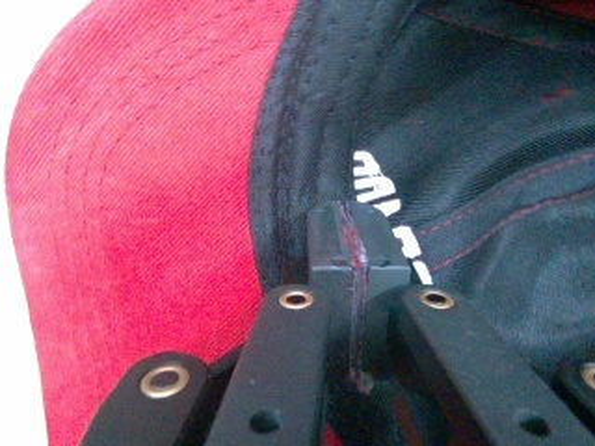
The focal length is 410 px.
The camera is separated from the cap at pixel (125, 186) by 13 cm.
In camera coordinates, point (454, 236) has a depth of 12 cm.
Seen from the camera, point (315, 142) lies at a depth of 12 cm.
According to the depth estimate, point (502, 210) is 12 cm from the camera.
